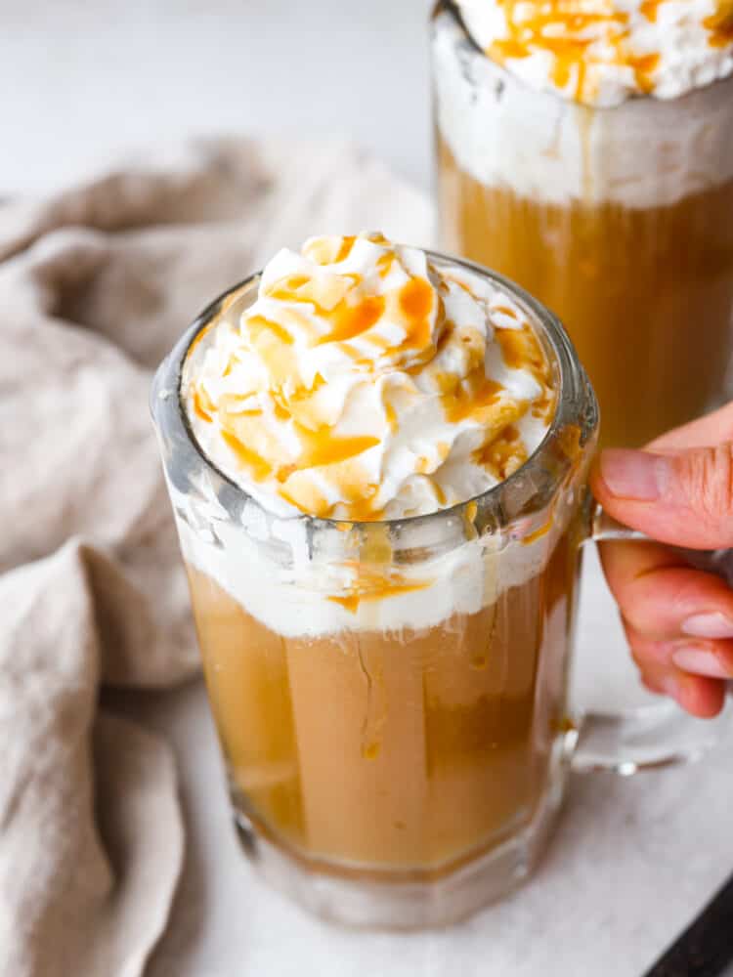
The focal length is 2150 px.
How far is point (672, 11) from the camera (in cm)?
51.1
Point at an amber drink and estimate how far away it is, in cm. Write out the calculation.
Pixel: (382, 572)
Edge pixels: (363, 234), (407, 923)
Apparent span = √((407 - 363)² + (923 - 234)²) = 690 px
True span ≈ 14.2 cm
Depth = focal length × true span / apparent span = 2150 × 14.2 / 690 = 44.2 cm
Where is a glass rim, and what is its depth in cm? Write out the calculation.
Pixel: (537, 316)
Edge pixels: (150, 405), (591, 390)
Apparent span = √((591 - 150)² + (405 - 390)²) = 441 px
True span ≈ 9.2 cm
Depth = focal length × true span / apparent span = 2150 × 9.2 / 441 = 44.9 cm
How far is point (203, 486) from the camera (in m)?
0.429
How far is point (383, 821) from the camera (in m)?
0.485
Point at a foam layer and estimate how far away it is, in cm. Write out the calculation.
Pixel: (343, 585)
Edge pixels: (185, 559), (537, 573)
Apparent span = √((537 - 185)² + (573 - 559)²) = 352 px
True span ≈ 7.0 cm
Depth = focal length × true span / apparent span = 2150 × 7.0 / 352 = 42.8 cm
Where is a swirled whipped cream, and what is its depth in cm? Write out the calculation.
Pixel: (369, 383)
Edge pixels: (185, 389), (551, 380)
Apparent span = √((551 - 185)² + (389 - 380)²) = 366 px
True span ≈ 7.3 cm
Depth = focal length × true span / apparent span = 2150 × 7.3 / 366 = 42.9 cm
